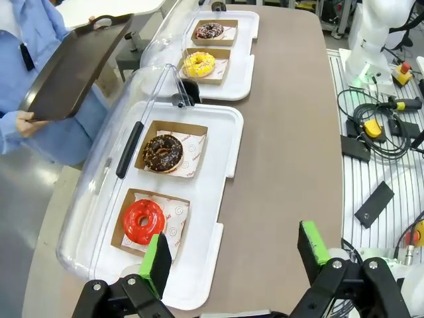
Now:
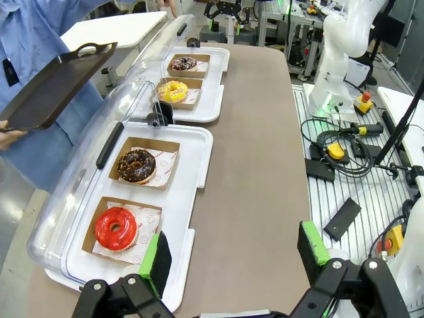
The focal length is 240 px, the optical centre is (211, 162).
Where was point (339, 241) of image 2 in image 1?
[369, 229]
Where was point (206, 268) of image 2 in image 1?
[234, 262]
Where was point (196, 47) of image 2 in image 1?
[222, 11]
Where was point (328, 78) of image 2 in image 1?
[365, 46]
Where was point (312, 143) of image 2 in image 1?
[348, 117]
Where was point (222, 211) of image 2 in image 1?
[252, 201]
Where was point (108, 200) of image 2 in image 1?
[136, 191]
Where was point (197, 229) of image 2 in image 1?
[226, 222]
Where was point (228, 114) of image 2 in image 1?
[260, 89]
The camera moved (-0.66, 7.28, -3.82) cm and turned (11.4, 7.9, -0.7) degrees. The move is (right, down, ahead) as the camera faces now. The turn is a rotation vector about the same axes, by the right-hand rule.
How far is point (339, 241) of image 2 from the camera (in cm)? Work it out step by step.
Match in image 1: (369, 229)
Lens distortion: too large to triangulate
Estimated depth ≈ 59.5 cm
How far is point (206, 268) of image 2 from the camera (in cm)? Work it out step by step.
Match in image 1: (234, 262)
Lens distortion: too large to triangulate
Estimated depth ≈ 43.0 cm
